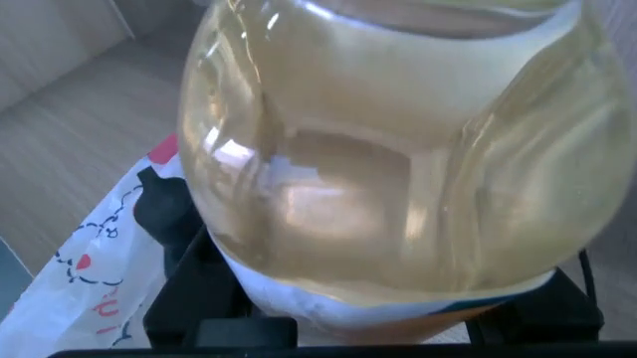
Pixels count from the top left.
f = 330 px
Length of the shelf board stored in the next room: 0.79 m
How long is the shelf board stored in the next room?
0.79 m
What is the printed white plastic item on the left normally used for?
It looks like a plastic bag, which is normally used for carrying or packaging things.
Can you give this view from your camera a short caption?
A close-up of a shiny, see-through container at the gripper, with a printed white plastic item behind it.
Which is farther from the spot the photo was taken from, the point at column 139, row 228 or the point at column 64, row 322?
point at column 139, row 228
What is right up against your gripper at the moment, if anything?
A clear, yellowish rounded container
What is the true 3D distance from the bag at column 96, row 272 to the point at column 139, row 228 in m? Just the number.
0.033
